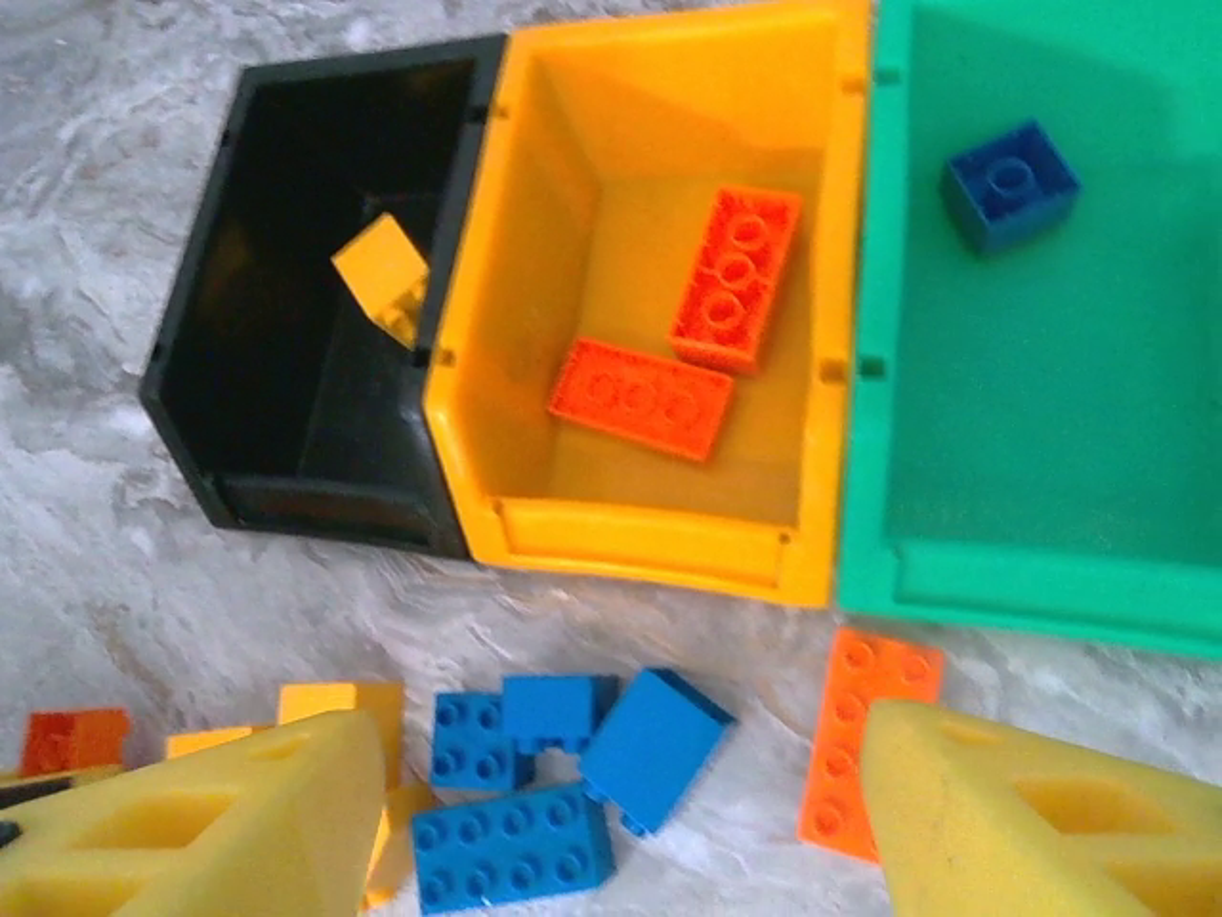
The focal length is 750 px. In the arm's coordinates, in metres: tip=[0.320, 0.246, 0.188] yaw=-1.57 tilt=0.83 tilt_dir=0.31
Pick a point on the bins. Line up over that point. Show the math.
Bins: pixel (650, 539)
Going straight down, the gripper lands at: (783, 724)
Offset right in the picture: about -0.031 m
Offset up in the picture: about 0.055 m
Picture right, in the arm's axes = (cos(yaw), sin(yaw)) = (cos(-1.57), sin(-1.57)) = (0.001, -1.000)
Picture up, in the arm's axes = (-sin(yaw), cos(yaw)) = (1.000, 0.001)
Move = offset right * picture right + offset up * picture up = -0.031 * (0.001, -1.000) + 0.055 * (1.000, 0.001) = (0.055, 0.031) m
Goal = tip + move = (0.320, 0.246) + (0.055, 0.031) = (0.375, 0.277) m
Distance to move = sqrt(0.055^2 + 0.031^2) = 0.063 m
Lined up before the move (within 0.02 m)? 0.063 >= 0.02, so no
